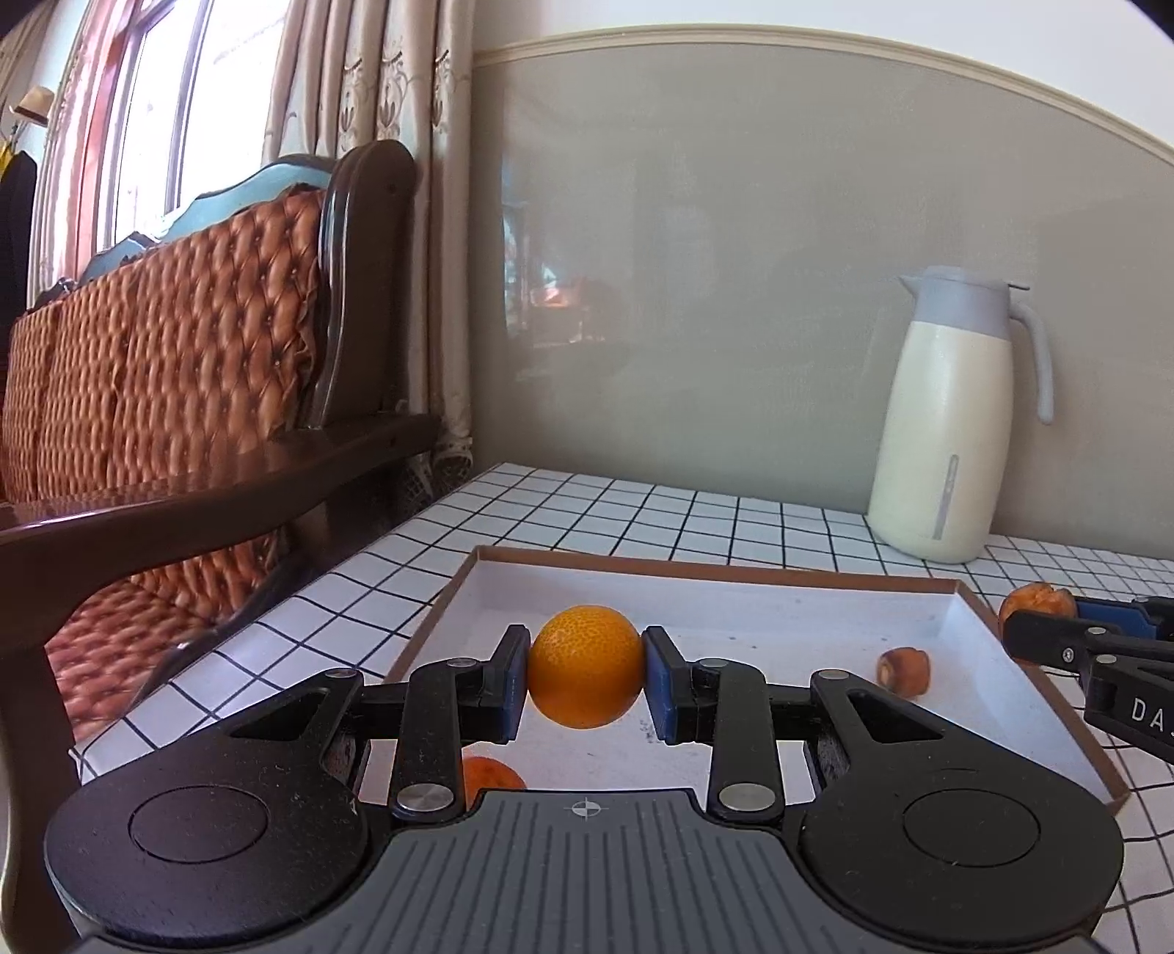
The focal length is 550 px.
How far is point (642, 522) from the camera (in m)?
0.52
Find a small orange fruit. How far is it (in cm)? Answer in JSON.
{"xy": [585, 671], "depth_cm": 12.5}
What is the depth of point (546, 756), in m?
0.24
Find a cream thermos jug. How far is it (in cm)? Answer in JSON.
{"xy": [947, 422], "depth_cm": 40.5}
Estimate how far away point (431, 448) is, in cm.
69.0
